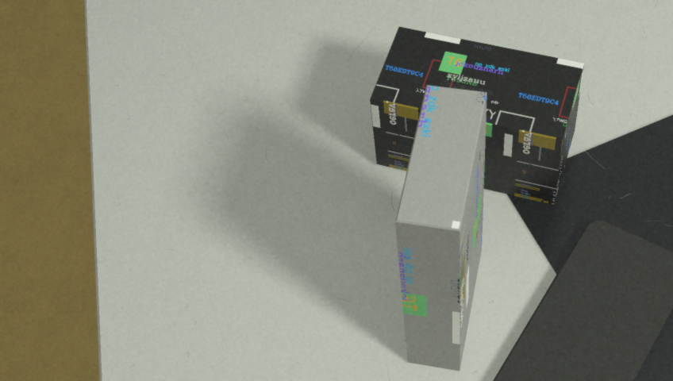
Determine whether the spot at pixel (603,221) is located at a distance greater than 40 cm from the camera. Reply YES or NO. YES
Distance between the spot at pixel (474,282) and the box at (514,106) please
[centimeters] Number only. 11.4
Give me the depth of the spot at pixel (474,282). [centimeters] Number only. 72.5
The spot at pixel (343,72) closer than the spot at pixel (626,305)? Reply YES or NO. NO
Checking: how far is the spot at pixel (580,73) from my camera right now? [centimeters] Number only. 73.0
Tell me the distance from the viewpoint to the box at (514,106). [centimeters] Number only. 72.0
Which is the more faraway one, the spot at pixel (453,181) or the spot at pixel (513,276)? spot at pixel (513,276)
